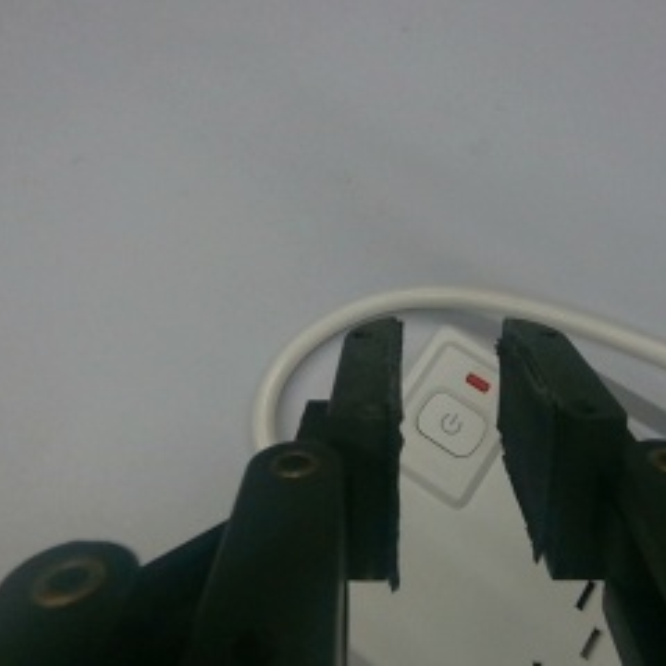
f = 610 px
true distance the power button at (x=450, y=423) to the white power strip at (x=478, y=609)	5 cm.
